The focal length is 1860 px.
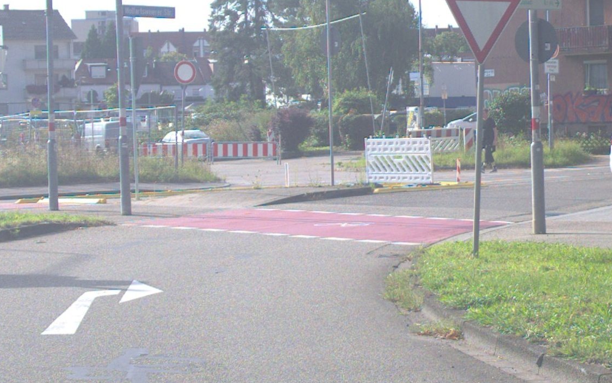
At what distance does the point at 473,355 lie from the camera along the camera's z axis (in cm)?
1226

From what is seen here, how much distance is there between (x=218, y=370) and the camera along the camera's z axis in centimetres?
1177

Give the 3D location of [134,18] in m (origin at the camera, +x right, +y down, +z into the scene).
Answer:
(-2.87, -2.86, 31.12)

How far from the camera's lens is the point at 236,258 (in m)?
21.2

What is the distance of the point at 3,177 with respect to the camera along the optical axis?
4380 centimetres

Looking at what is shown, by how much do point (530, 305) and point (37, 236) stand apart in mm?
12539

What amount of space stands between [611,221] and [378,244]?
5.05m

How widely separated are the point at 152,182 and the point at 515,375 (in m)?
26.5

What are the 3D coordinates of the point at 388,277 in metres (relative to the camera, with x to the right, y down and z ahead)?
(0.81, 0.84, 18.48)

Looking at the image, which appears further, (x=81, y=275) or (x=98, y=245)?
(x=98, y=245)

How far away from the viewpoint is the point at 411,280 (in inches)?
682

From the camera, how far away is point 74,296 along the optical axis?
17.0m

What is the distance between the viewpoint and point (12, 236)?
2483cm

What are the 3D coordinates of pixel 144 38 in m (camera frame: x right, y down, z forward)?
(-3.23, -3.05, 37.52)

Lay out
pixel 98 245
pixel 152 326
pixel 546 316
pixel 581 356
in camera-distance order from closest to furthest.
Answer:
1. pixel 581 356
2. pixel 546 316
3. pixel 152 326
4. pixel 98 245

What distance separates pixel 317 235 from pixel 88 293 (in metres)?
8.31

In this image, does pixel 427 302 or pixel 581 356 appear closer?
pixel 581 356

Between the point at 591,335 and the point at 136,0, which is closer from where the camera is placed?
the point at 591,335

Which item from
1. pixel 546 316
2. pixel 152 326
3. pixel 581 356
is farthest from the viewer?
pixel 152 326

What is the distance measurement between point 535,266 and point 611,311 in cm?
413

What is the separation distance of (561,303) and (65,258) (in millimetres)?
8812

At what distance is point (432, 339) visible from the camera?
43.3ft

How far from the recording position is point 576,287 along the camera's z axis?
1528 cm
